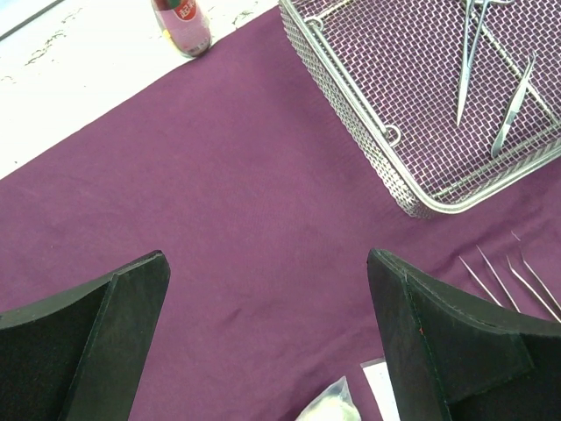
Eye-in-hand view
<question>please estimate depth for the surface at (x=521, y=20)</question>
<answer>12.7 inches</answer>
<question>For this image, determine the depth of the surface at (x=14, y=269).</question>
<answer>12.8 inches</answer>
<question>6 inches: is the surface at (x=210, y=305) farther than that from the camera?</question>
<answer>yep</answer>
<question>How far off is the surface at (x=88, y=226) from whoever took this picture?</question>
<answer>12.8 inches</answer>
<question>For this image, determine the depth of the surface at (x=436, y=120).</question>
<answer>12.3 inches</answer>
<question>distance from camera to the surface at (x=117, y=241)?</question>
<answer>12.7 inches</answer>
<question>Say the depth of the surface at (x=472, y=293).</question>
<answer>11.4 inches</answer>
